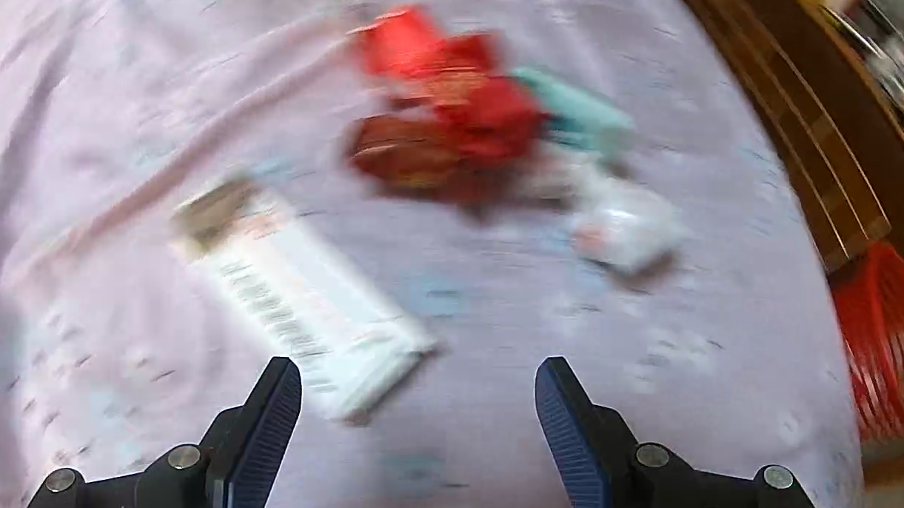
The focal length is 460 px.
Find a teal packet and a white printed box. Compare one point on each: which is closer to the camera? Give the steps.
Teal packet: at (576, 118), depth ≈ 22.5 cm
White printed box: at (303, 302), depth ≈ 18.7 cm
Compare the depths: 18.7 < 22.5
Closer: white printed box
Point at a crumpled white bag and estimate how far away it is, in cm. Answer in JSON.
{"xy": [625, 228], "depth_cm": 21.1}
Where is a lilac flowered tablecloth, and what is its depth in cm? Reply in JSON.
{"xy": [52, 168], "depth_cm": 20.2}
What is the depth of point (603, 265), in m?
0.240
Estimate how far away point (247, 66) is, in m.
0.264
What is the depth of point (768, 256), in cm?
27.1
